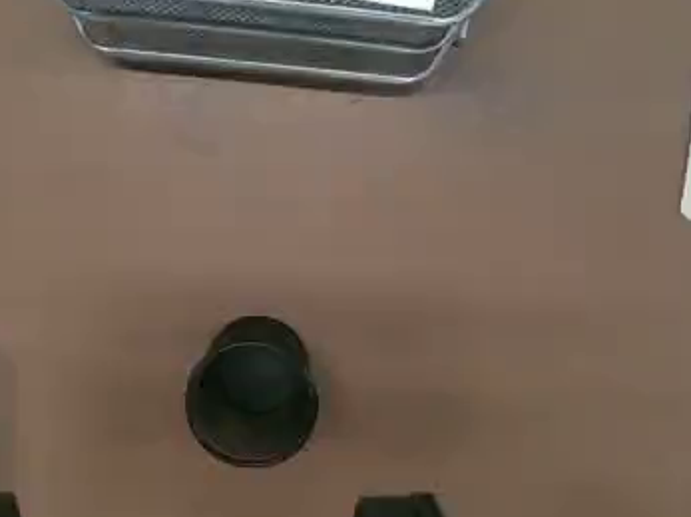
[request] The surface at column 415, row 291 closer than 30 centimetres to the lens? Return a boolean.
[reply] False
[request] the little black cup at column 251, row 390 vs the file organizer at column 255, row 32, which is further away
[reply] The little black cup.
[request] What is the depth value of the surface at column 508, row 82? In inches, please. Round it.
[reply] Approx. 23 inches.
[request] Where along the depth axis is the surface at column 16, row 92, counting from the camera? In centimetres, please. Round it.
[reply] Approx. 56 centimetres.
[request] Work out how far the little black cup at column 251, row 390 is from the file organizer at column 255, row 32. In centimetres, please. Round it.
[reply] Approx. 28 centimetres.
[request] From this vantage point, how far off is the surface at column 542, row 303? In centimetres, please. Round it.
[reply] Approx. 62 centimetres.
